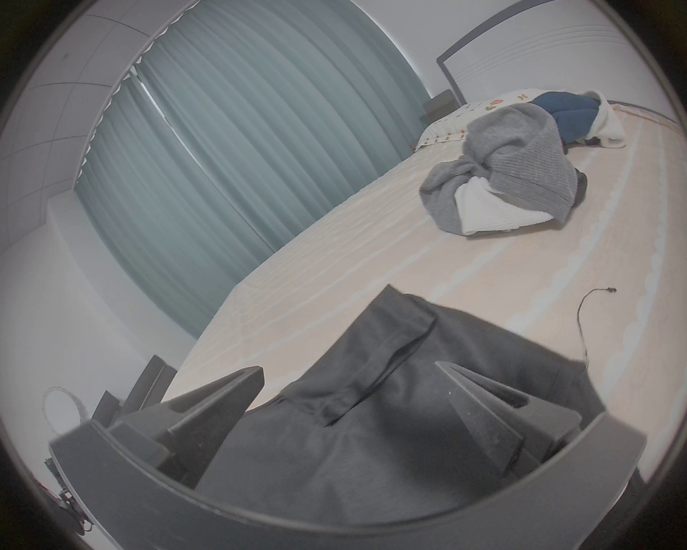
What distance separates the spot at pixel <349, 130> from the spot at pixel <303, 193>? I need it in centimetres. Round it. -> About 56 centimeters.
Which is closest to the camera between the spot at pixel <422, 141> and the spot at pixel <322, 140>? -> The spot at pixel <422, 141>.
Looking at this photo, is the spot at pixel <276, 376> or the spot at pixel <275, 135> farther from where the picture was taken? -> The spot at pixel <275, 135>.
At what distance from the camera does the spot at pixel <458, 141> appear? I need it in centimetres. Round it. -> About 56 centimeters.
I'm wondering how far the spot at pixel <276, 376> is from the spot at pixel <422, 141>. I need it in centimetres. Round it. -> About 119 centimeters.
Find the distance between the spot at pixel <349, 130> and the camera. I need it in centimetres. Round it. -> About 107 centimeters.
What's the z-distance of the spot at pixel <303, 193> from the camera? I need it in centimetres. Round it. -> About 125 centimeters.
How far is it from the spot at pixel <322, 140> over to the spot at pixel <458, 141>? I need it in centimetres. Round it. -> About 89 centimeters.
